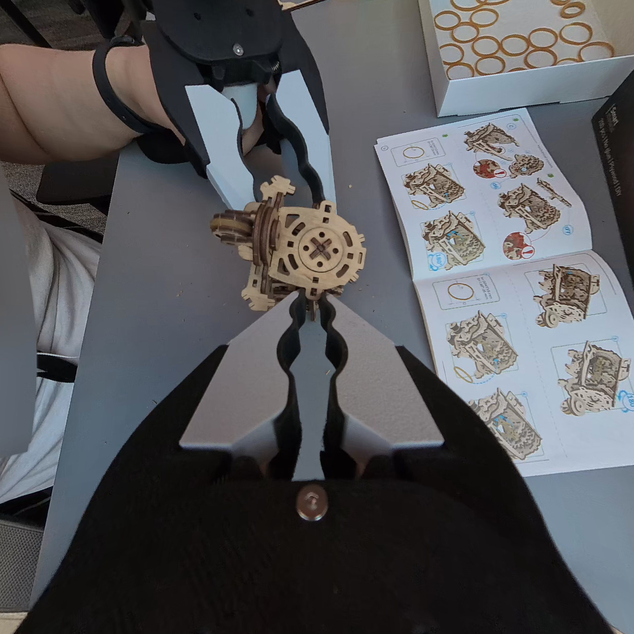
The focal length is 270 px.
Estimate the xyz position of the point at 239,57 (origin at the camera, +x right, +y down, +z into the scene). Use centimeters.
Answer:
(-4.5, -15.1, 15.5)

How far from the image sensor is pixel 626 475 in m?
0.18

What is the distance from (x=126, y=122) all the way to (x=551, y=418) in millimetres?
433

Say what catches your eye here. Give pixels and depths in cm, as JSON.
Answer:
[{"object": "top plate", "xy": [319, 254], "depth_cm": 14.4}, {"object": "open instruction booklet", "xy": [497, 291], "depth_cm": 20.8}]

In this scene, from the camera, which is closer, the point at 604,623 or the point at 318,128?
the point at 604,623

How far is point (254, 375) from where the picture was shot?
0.273 ft

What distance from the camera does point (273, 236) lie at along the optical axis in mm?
134

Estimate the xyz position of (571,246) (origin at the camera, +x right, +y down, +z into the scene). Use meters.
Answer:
(0.204, -0.056, 0.213)

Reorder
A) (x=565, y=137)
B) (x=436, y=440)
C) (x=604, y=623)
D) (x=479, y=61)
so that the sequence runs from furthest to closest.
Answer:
(x=479, y=61) → (x=565, y=137) → (x=436, y=440) → (x=604, y=623)

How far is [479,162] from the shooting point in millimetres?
237

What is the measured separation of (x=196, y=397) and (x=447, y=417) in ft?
0.23

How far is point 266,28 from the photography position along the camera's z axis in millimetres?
159

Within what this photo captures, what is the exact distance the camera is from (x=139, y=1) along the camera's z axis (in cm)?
69.2

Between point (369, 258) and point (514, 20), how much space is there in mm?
308

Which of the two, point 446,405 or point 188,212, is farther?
point 188,212

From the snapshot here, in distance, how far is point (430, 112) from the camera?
266mm

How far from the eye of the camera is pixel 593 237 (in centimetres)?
21.7

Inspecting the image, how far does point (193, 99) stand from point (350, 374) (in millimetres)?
176
